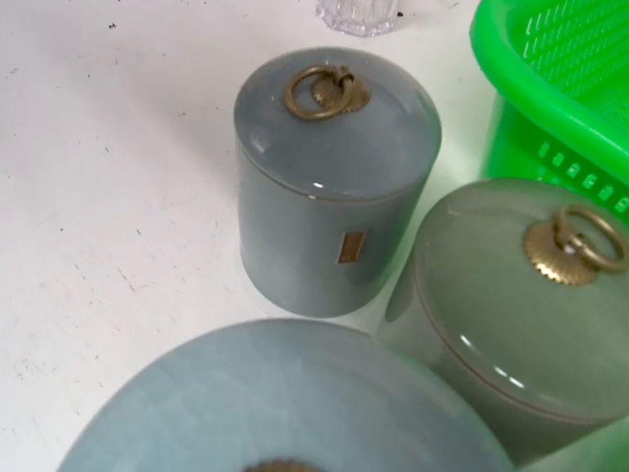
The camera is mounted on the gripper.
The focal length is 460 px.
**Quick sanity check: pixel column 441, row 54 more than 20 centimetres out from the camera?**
Yes

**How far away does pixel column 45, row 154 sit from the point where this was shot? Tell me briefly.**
26.4 centimetres.

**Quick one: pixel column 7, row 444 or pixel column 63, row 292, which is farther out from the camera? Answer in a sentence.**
Pixel column 63, row 292 lies farther out.

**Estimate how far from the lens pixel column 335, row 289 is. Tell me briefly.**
Depth: 20.1 centimetres.

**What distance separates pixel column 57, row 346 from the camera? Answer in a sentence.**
The camera is 19.9 centimetres from pixel column 57, row 346.

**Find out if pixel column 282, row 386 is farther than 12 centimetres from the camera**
No

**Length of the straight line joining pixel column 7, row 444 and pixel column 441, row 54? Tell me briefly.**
35.8 centimetres or so.

